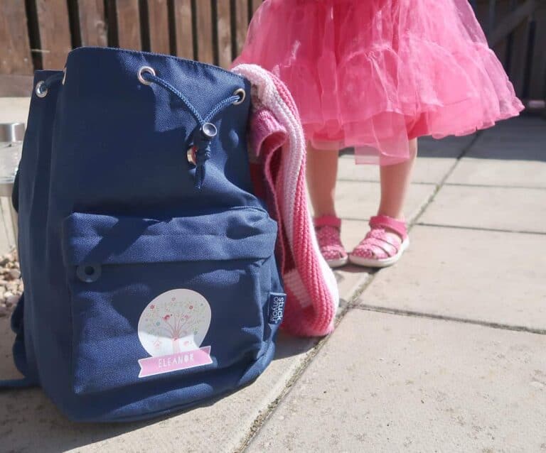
* **closer to viewer the pink sandal located at column 381, row 243 vs the backpack front pocket:** The backpack front pocket
* **the pink knitted scarf distance from lens:** 1.09 metres
* **estimated 3D distance, the backpack front pocket located at column 167, row 295 to the pink knitted scarf located at column 288, row 203:** 0.20 metres
* **measured depth of the spot at column 319, row 297:** 1.11 metres
* **nearer item, the spot at column 333, row 234 vs the spot at column 408, row 368:** The spot at column 408, row 368
* **the spot at column 330, row 119 camera distance:** 1.25 metres
* **distance between the pink sandal located at column 381, row 243 and the spot at column 330, row 119:** 0.22 metres
